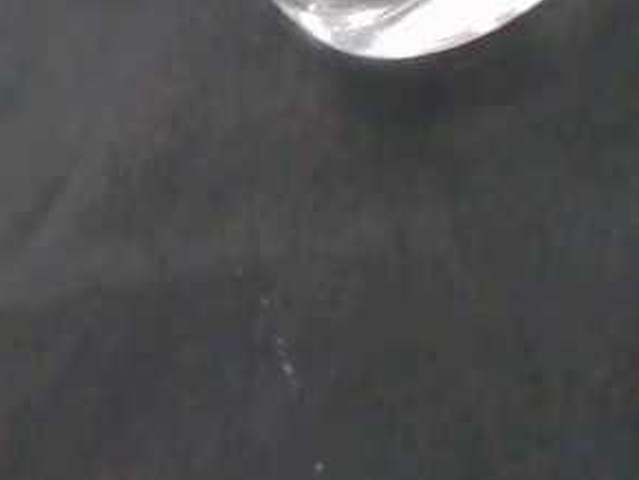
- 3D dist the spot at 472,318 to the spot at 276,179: 4.6cm.
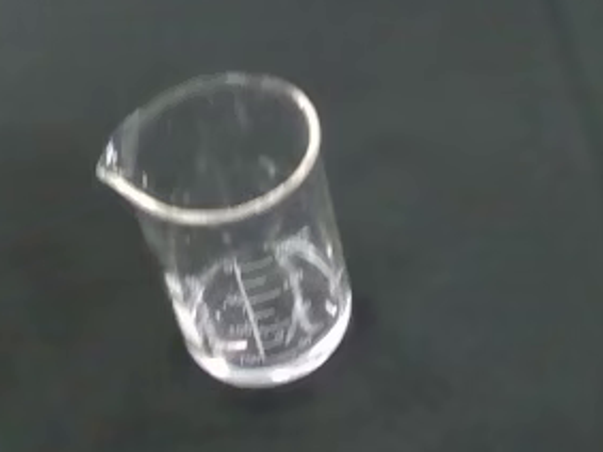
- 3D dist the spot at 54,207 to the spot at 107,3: 13.6cm.
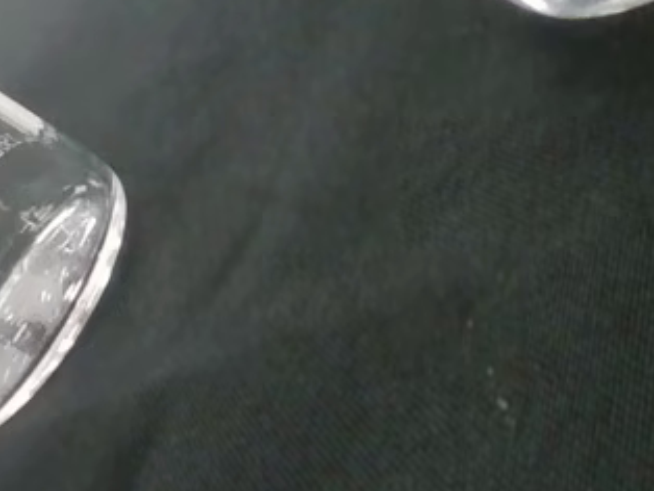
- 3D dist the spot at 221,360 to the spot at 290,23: 7.4cm.
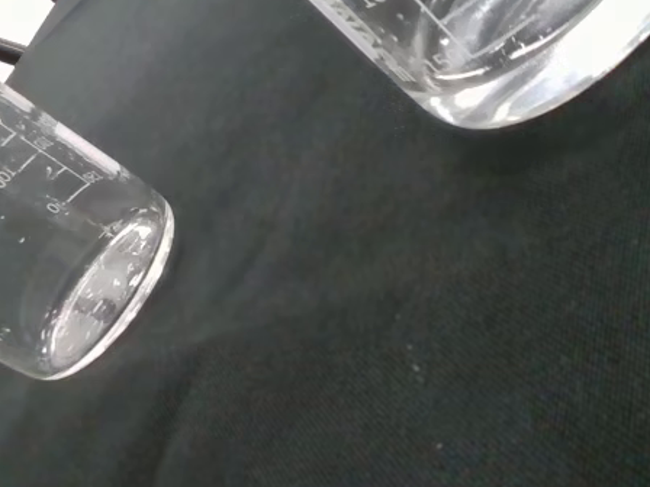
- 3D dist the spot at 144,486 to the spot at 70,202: 8.4cm.
